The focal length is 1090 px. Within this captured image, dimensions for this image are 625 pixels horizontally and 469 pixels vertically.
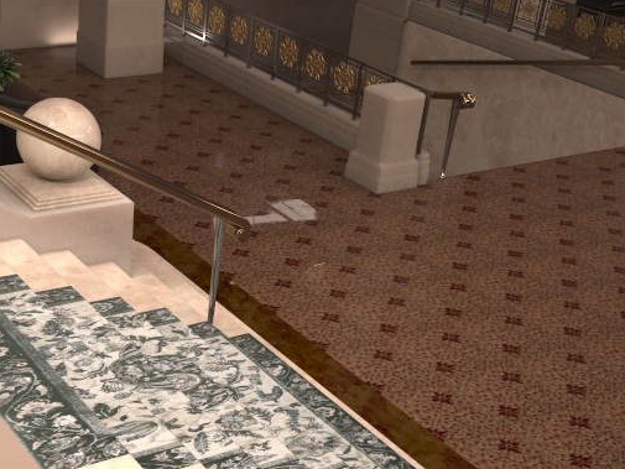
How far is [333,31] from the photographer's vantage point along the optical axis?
24.5 m

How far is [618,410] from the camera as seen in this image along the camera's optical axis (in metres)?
6.58

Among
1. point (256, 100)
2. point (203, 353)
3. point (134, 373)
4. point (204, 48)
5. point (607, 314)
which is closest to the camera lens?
point (134, 373)

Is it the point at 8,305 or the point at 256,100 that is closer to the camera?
the point at 8,305

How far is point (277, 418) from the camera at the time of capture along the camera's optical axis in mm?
5193

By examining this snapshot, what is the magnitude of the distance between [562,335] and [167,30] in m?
6.96

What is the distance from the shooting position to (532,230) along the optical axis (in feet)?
29.6

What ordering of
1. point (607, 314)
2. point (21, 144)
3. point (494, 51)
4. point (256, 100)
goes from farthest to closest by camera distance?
point (494, 51) > point (256, 100) > point (607, 314) > point (21, 144)

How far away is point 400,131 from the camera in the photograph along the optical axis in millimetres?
9303

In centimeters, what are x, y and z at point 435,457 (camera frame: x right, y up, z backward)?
(66, -120, -587)

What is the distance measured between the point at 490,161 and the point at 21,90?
716cm

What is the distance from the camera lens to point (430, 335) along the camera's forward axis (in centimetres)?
715

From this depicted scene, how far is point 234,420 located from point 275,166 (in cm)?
505

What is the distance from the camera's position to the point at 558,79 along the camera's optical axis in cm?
1371

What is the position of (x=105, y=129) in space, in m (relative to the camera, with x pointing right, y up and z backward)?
(-1.92, 0.98, -10.14)

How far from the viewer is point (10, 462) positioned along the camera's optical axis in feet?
12.3

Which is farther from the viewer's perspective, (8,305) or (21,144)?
(21,144)

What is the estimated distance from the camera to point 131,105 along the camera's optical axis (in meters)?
10.9

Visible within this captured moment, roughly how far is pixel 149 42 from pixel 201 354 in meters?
6.79

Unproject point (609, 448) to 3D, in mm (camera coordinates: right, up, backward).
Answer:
(1644, -1195, -6182)

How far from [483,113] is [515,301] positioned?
23.9 ft

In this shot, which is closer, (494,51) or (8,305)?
(8,305)

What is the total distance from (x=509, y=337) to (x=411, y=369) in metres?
0.88
